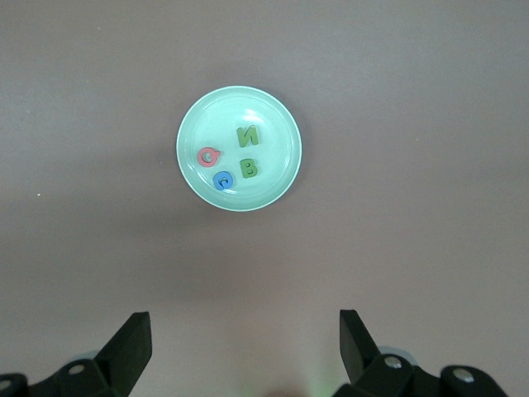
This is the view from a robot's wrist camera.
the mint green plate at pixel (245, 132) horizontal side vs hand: left
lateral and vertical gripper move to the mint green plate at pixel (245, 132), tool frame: left: 2.0 centimeters / up: 12.6 centimeters
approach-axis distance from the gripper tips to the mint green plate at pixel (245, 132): 37.0 centimeters
